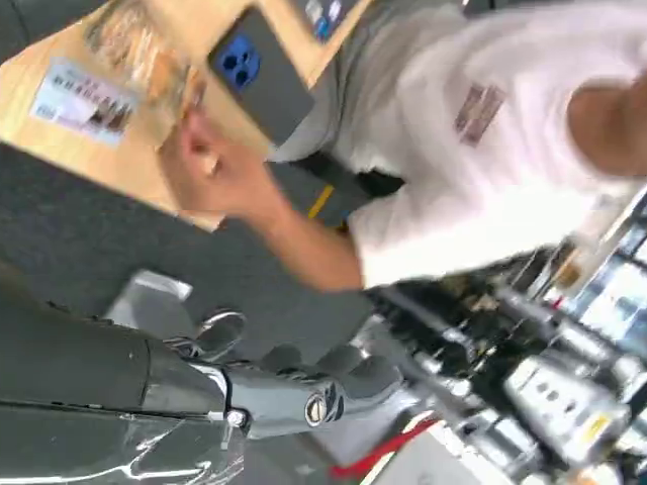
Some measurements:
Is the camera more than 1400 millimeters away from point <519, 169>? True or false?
false
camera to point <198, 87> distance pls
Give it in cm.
approx. 46.2 centimeters
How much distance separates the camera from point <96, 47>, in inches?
approx. 14.2 inches
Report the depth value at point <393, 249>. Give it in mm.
approx. 607 millimeters
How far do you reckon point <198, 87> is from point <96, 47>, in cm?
approx. 11.8 centimeters
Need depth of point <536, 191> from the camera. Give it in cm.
approx. 60.1 centimeters
